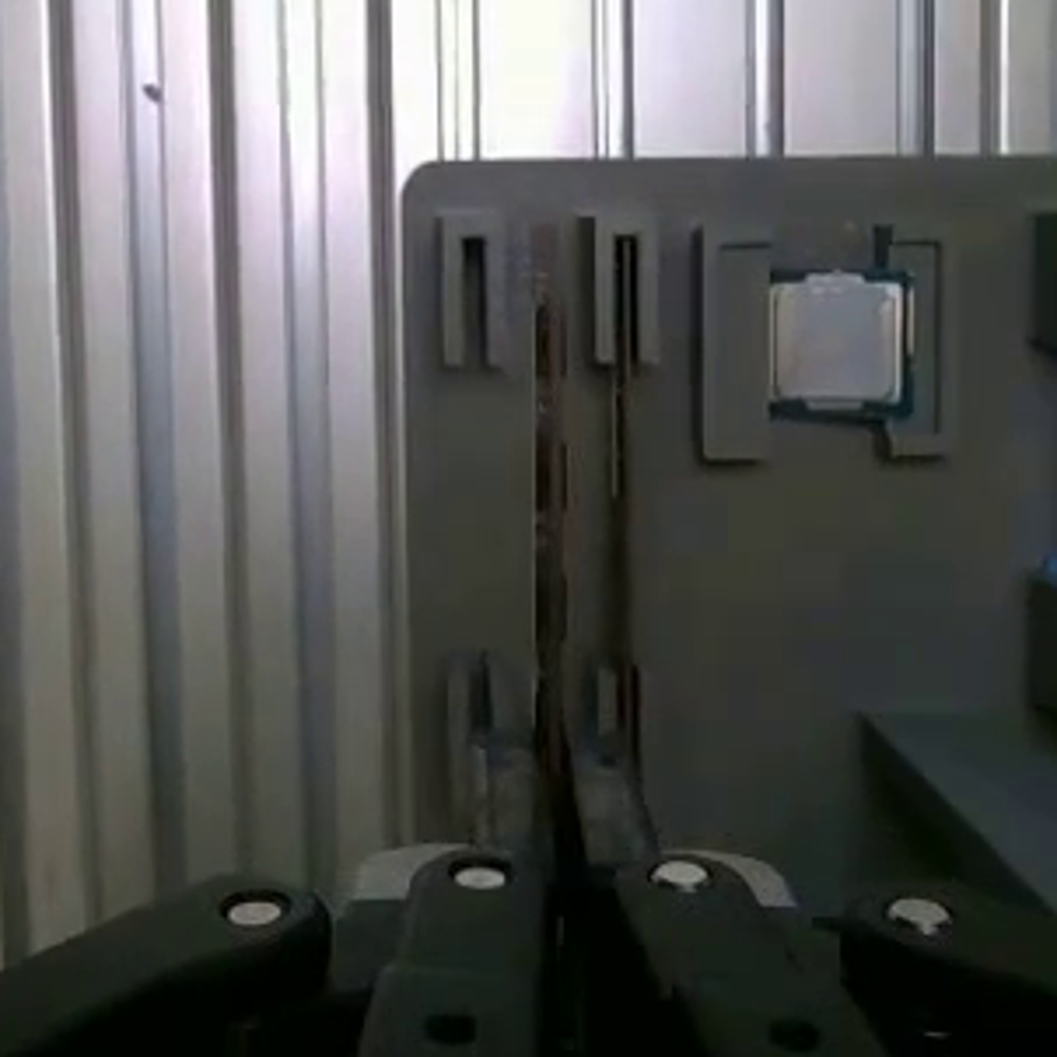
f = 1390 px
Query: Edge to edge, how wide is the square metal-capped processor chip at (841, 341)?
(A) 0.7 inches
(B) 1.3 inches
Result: B
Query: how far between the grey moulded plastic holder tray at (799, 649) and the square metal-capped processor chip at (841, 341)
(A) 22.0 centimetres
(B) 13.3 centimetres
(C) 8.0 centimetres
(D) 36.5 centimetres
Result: C
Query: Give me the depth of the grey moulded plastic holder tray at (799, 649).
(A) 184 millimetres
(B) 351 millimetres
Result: B
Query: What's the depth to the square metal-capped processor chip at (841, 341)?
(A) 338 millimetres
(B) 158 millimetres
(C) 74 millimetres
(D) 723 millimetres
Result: A
